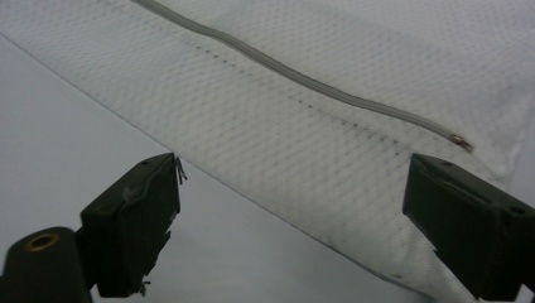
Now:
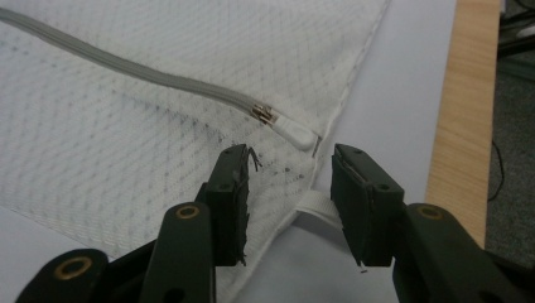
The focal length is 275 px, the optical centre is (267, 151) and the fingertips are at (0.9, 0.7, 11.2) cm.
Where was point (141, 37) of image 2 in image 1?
[323, 61]
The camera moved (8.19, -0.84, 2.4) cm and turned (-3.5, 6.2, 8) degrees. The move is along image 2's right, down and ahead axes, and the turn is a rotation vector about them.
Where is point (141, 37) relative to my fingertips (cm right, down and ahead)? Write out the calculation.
Match in image 1: (323, 61)
Lens distortion: small
Corrected for the turn = (323, 61) rotated by (3.5, -6.2, -8) degrees = (279, 38)
Shift in x = 279 − 141 = 138 px
Pixels from centre = 279 − 267 = 12 px
Depth = (focal length × move right − pixels from centre × move ahead) ÷ shift = (275 × 8.19 − 12 × 2.4) ÷ 138 = (2252.25 − 28.8) ÷ 138 = 2223.45 ÷ 138 = 16.1 cm
Right of the camera = (x − centre x) × depth ÷ focal length = (141 − 267) × 16.1 ÷ 275 = -7.4 cm
Down from the camera = (y − centre y) × depth ÷ focal length = (37 − 151) × 16.1 ÷ 275 = -6.7 cm
Offset = (right, down, depth) − fingertips = (-7.4, -6.7, 16.1) − (0.9, 0.7, 11.2) = (-8.3, -7.4, 4.9) cm
Is that point where the fingertips would close? no
